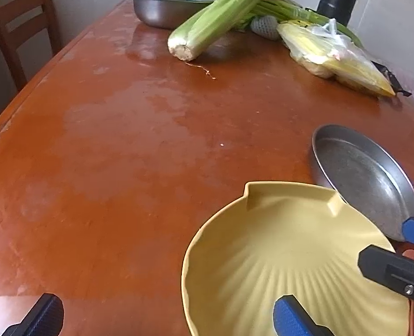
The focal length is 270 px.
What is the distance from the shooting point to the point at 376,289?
14.4 centimetres

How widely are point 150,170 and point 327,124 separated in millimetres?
177

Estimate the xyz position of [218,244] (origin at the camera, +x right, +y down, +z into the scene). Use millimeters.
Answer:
(6, 41, 141)

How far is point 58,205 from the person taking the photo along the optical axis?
6.18 inches

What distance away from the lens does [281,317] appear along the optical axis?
9.8cm

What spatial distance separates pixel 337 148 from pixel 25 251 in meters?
0.288

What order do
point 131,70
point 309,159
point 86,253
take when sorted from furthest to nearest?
point 131,70, point 309,159, point 86,253

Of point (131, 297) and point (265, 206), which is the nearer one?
point (131, 297)

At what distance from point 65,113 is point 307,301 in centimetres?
24.6

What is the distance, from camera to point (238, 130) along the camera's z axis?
9.81 inches

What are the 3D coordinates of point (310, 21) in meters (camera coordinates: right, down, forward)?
(0.235, -0.333, 0.510)

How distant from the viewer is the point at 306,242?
0.166 metres

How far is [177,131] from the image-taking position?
0.230 m

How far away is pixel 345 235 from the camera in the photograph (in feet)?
0.556

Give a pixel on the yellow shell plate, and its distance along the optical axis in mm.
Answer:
(264, 285), 140 mm

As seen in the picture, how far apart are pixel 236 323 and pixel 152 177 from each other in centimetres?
11.2

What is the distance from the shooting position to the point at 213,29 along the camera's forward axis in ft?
1.055

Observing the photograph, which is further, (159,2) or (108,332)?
(159,2)
